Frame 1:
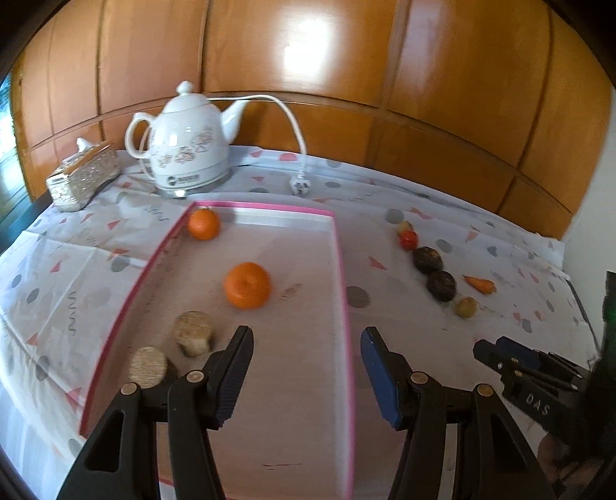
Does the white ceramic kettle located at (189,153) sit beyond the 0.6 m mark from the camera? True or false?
false
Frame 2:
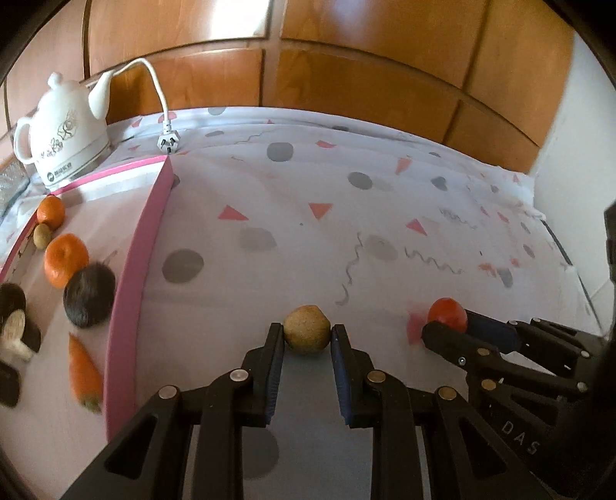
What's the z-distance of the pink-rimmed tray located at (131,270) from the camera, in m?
In camera coordinates, the pink-rimmed tray located at (131,270) has a depth of 0.108 m.
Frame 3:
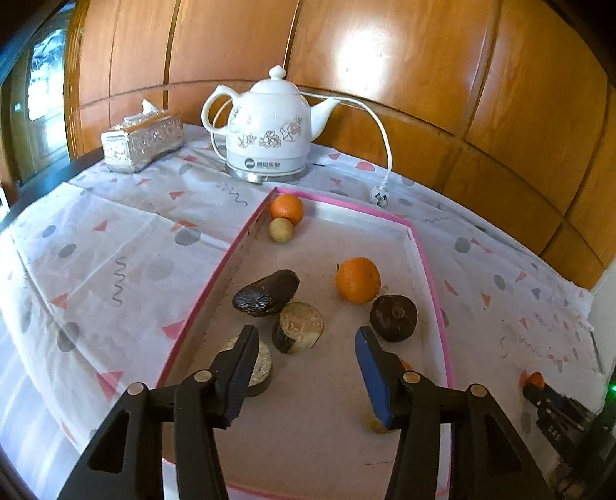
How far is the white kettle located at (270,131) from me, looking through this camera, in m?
From the lens, the white kettle located at (270,131) is about 0.300 m away.
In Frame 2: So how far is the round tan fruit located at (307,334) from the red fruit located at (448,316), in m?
The red fruit located at (448,316) lies at a distance from the round tan fruit located at (307,334) of about 0.088 m.
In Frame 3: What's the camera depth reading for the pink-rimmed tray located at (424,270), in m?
The distance from the camera to the pink-rimmed tray located at (424,270) is 0.223 m.
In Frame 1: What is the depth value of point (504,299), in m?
The z-distance from the camera to point (504,299) is 0.274 m.
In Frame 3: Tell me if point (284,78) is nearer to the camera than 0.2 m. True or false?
false
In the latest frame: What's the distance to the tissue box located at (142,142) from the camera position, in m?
In camera coordinates, the tissue box located at (142,142) has a depth of 0.328 m.
